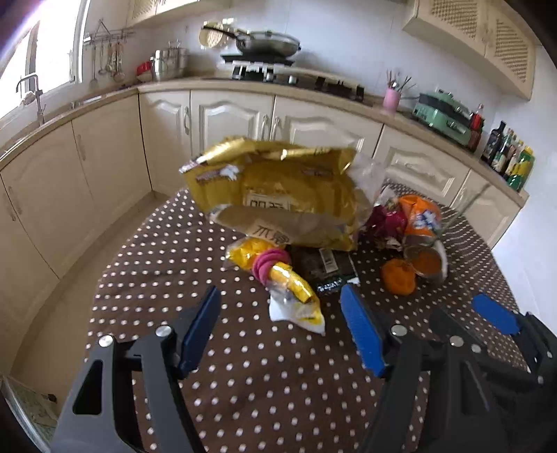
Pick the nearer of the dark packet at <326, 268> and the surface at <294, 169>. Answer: the surface at <294, 169>
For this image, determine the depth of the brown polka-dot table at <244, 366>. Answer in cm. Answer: around 12 centimeters
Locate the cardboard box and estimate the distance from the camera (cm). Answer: I can't answer that: there isn't a cardboard box in the photo.
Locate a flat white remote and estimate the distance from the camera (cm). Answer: I don't see a flat white remote.
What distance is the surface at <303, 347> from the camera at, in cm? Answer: around 14 centimeters
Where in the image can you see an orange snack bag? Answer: <420, 218>
